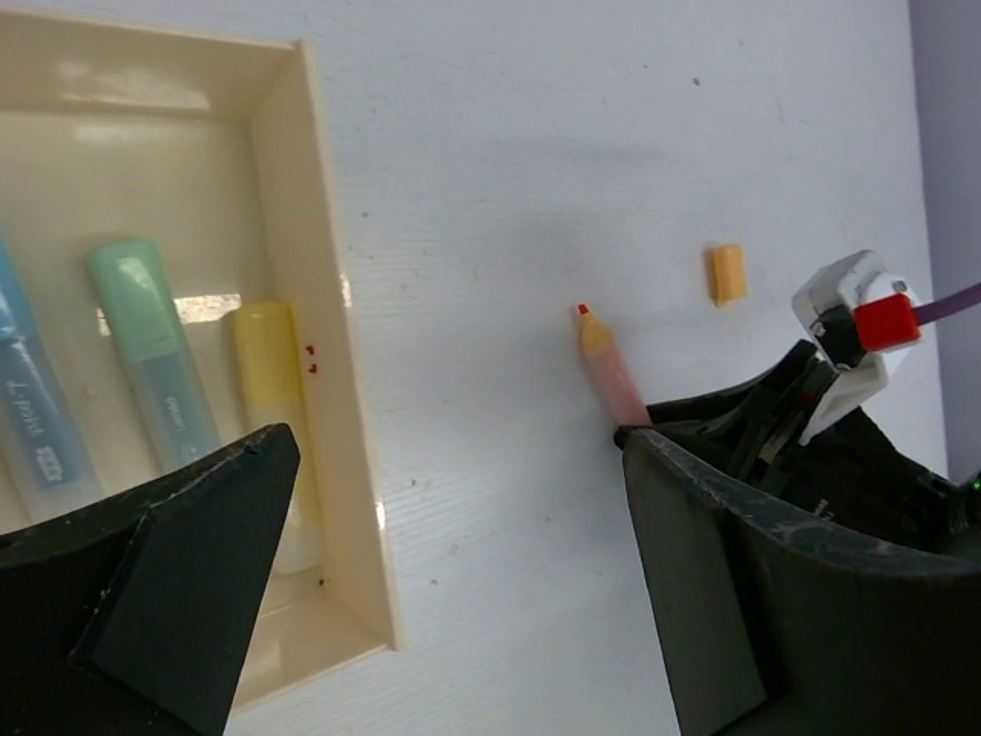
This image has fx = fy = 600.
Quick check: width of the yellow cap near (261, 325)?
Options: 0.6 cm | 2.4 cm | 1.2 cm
2.4 cm
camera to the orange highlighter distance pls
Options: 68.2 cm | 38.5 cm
38.5 cm
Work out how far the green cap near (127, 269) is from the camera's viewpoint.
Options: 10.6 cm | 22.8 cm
22.8 cm
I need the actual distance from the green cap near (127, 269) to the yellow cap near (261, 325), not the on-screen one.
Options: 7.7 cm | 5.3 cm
5.3 cm
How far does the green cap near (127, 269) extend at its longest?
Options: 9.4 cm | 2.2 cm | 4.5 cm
4.5 cm
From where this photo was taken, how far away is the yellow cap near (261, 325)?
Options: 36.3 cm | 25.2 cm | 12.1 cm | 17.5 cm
25.2 cm
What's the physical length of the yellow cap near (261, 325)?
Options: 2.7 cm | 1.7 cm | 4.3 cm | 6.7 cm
4.3 cm
